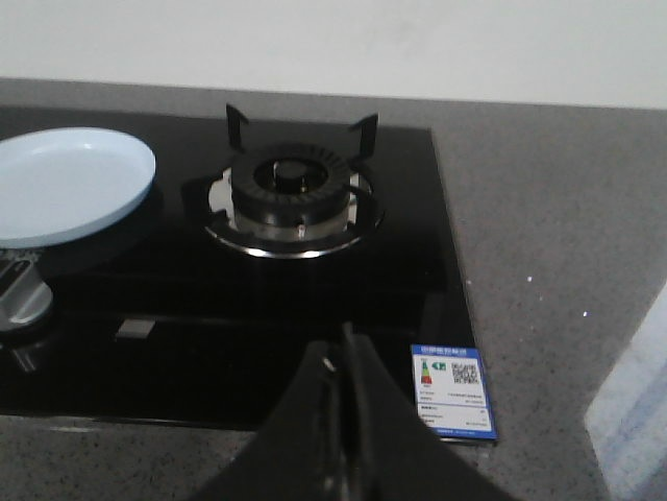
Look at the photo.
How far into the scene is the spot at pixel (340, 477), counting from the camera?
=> The spot at pixel (340, 477) sits about 98 mm away.
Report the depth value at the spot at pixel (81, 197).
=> Roughly 472 mm.
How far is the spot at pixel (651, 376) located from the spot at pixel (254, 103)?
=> That's roughly 522 mm.
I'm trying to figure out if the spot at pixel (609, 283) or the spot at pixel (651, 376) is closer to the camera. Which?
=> The spot at pixel (651, 376) is closer.
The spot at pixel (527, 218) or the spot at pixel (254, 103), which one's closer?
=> The spot at pixel (527, 218) is closer to the camera.
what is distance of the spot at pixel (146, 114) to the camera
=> Its depth is about 623 mm.
